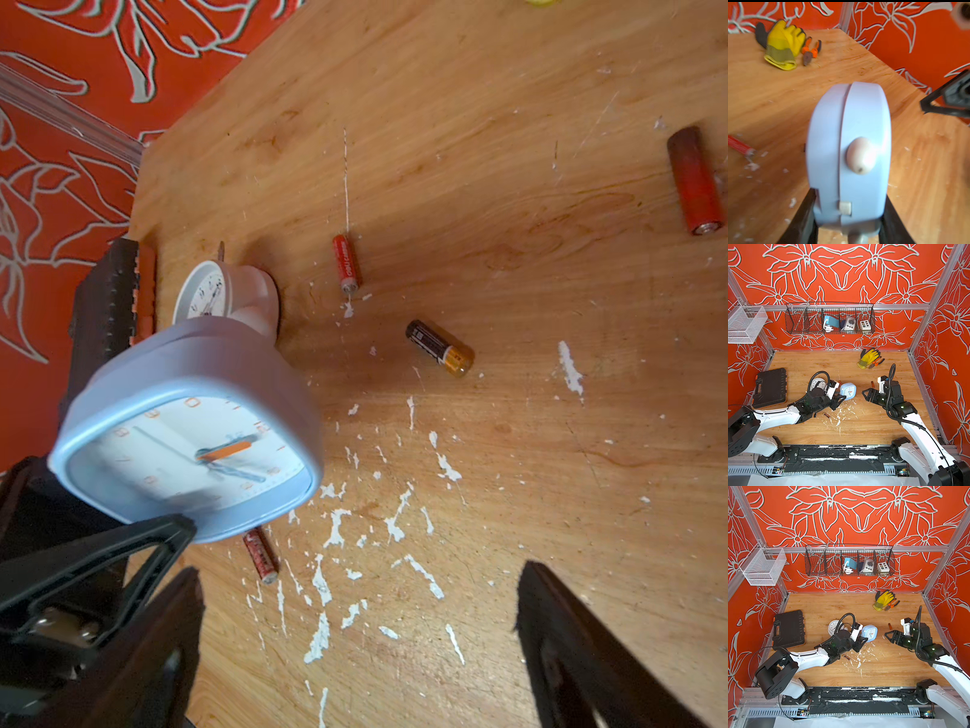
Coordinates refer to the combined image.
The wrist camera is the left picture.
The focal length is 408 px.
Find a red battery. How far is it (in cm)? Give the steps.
Position in the image: (695, 183)
Edge pixels: (682, 129), (707, 232)
Span in the image = √((707 − 682)² + (232 − 129)²) = 106 px
True span ≈ 5.0 cm
Depth = focal length × true span / span in the image = 408 × 5.0 / 106 = 19.2 cm
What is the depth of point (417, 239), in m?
0.30
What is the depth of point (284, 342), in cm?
38.3
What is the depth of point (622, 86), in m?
0.23
